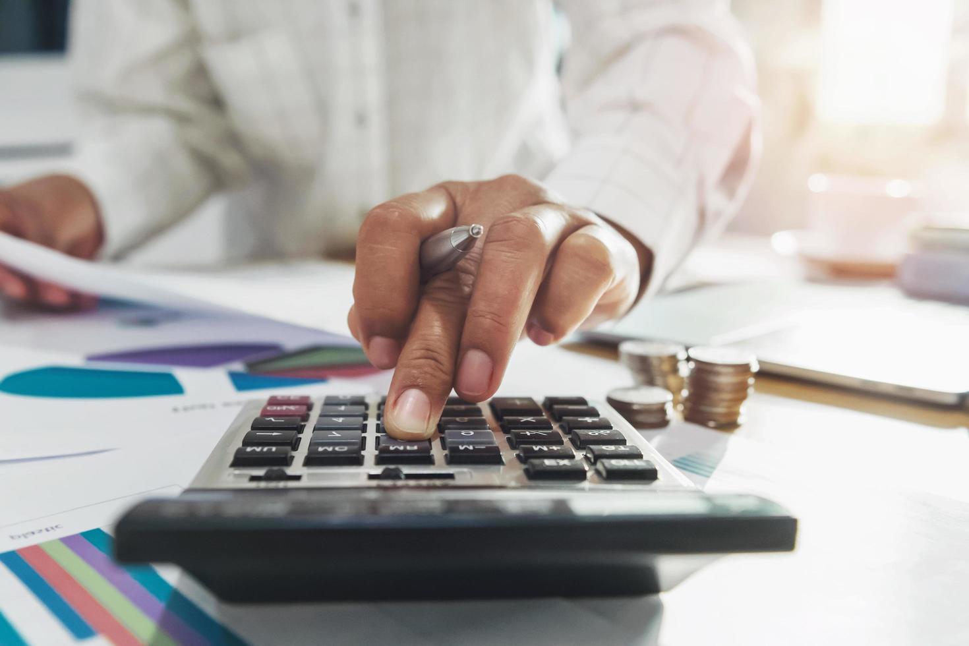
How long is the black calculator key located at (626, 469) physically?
It's 0.015 metres long.
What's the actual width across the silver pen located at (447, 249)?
0.011 metres
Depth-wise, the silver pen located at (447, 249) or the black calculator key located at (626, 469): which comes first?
The black calculator key sits closer.
